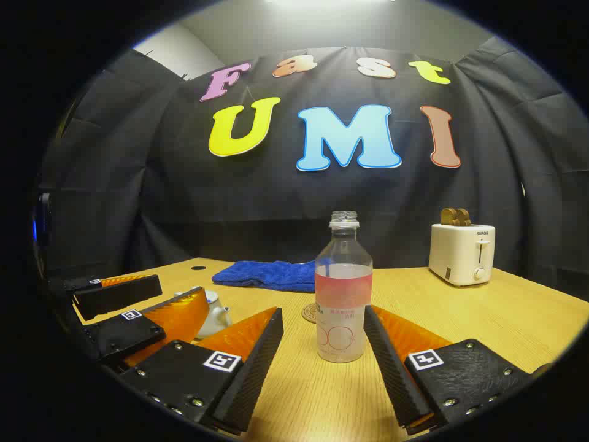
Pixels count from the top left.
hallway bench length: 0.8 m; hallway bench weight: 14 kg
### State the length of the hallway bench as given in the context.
0.8 m

### In terms of distance to the camera, which is greater: the spot at [413, 174] or the uncapped bottle near [343, 294]?
The spot at [413, 174] is the more distant one.

### Estimate the camera's range to the spot at [273, 369].
Looks like 16.3 cm.

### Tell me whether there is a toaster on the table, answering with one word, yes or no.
Yes

### Can you tell how far the spot at [445, 275] is from the camera?
That's 36.2 cm.

### Farther one, the spot at [460, 322] or the spot at [343, 279]?
The spot at [460, 322].

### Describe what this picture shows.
A fisheye view of a wooden table with a clear bottle between black and orange gripper fingers, a blue cloth and a white toaster, in front of a black backdrop with colourful letters spelling "Fast UMI".

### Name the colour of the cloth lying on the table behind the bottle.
Blue

